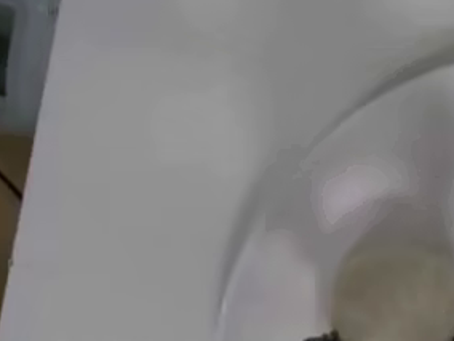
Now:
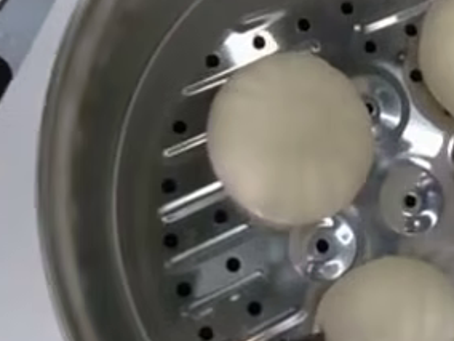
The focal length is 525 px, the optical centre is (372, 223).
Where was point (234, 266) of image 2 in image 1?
out of view
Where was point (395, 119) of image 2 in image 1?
out of view
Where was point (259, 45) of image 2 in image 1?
out of view
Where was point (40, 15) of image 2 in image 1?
out of view
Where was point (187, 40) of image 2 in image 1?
out of view
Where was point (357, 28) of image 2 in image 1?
out of view
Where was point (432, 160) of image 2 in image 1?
out of view
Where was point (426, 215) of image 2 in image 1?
out of view
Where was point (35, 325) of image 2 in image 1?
out of view
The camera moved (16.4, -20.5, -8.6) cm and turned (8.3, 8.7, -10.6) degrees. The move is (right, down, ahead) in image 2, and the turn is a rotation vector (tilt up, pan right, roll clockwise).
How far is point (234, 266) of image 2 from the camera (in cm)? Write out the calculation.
Same point in image 1: out of view, so can't triangulate
Depth ≈ 25.0 cm
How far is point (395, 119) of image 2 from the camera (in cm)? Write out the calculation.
Same point in image 1: out of view, so can't triangulate
Depth ≈ 27.6 cm
